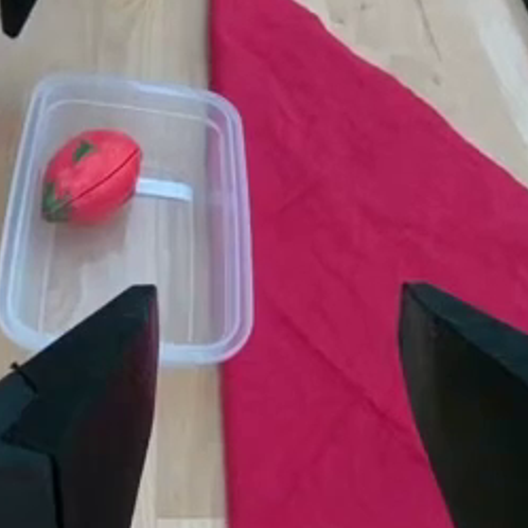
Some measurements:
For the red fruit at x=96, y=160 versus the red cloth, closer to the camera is the red fruit.
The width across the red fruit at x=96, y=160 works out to 0.049 metres.
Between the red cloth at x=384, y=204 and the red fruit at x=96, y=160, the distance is 0.200 metres.
